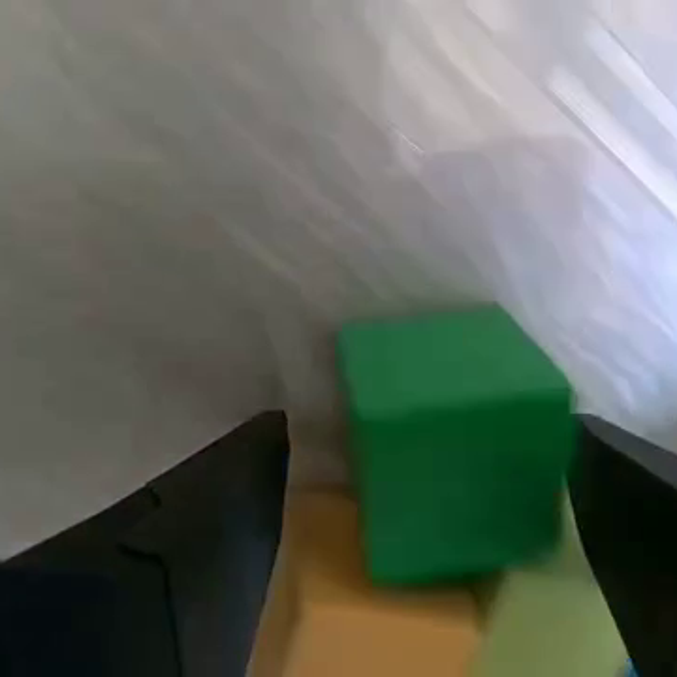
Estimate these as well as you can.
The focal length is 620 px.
Judging by the image, which way, down or up, should the green block located at [457, 388] go to reach the tan-and-orange block located at [345, 629]?
A) up B) down
=> B
For the green block located at [457, 388], the stationary target, which direction must the tan-and-orange block located at [345, 629] be moved horizontally in the image?
A) left B) right
=> B
